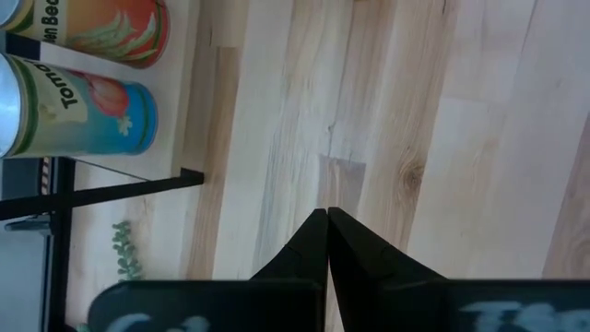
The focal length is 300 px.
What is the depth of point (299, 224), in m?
0.27
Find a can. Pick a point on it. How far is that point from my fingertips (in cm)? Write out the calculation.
Where the fingertips would meet: at (325, 221), depth ≈ 11.0 cm
Can: at (75, 113), depth ≈ 19.7 cm
Ahead = object depth − fingertip depth = 19.7 − 11.0 = 8.7 cm
Right of the fingertips ≈ -15.9 cm
Down from the fingertips ≈ -5.6 cm
Distance = √(ahead² + right² + down²) = √(8.7² + (-15.9)² + (-5.6)²) = 19.0 cm
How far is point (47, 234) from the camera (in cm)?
36.6
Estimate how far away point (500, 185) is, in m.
0.21
